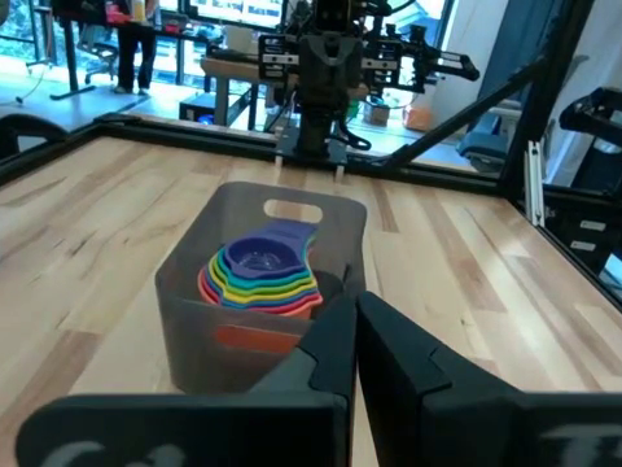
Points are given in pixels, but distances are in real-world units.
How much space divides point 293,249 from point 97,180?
38.4cm

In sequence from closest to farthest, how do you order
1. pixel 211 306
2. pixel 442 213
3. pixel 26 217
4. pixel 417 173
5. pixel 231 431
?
1. pixel 231 431
2. pixel 211 306
3. pixel 26 217
4. pixel 442 213
5. pixel 417 173

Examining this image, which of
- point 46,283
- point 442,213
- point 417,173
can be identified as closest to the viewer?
point 46,283

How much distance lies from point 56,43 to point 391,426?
5.108 meters

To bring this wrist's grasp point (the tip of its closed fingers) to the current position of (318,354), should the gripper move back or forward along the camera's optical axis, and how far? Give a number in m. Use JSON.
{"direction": "back", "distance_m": 0.039}

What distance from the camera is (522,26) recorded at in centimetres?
306.7

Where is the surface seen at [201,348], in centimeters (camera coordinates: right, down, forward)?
(-6.6, 6.9, 25.3)

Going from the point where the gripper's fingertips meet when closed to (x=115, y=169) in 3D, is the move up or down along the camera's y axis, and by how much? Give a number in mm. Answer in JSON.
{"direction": "up", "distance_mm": 114}

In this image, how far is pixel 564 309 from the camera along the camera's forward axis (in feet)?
1.472

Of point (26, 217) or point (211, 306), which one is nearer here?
point (211, 306)

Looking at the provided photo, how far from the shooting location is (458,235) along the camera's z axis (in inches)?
23.34

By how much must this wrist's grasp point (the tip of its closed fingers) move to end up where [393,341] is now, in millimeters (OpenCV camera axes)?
(4, -1, -33)

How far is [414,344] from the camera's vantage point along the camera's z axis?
0.243ft

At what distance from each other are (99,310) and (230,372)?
145mm

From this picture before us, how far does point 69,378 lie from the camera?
0.900 ft

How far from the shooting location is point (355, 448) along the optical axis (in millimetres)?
259

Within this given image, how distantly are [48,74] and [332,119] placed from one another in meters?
4.581

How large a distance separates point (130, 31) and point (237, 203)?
4203 millimetres

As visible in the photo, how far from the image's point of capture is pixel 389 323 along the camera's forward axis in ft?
0.277

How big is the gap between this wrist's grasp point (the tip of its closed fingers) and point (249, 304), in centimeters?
16.6

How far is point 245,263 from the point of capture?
0.966 ft

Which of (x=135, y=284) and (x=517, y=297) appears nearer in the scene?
(x=135, y=284)

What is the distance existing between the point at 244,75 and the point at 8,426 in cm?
206.2

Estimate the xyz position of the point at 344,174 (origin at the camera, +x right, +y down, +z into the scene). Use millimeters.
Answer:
(60, -106, 760)

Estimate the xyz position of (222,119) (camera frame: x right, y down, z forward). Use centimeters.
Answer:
(-48.4, -61.8, 230.1)

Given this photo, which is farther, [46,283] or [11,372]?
[46,283]

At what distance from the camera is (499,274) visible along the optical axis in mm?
503
